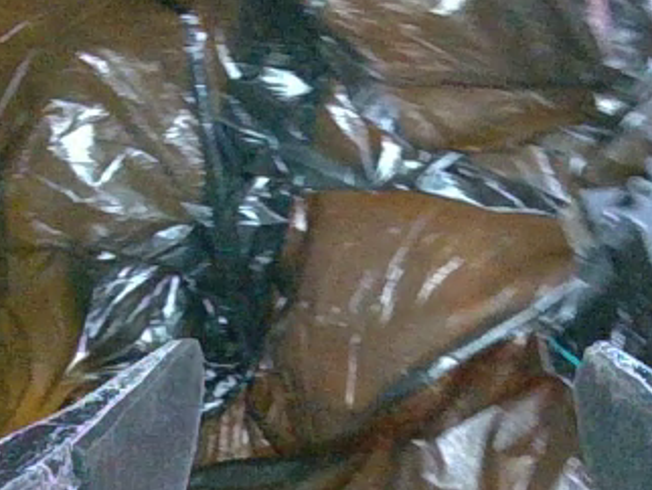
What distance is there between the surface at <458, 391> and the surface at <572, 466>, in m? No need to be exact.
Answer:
roughly 0.04 m
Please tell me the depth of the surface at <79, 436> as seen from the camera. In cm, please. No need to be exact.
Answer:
roughly 10 cm
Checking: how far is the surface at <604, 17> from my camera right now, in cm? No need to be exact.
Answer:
roughly 17 cm
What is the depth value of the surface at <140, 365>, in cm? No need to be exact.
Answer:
roughly 13 cm
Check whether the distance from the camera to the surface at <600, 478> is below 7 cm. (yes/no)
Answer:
no
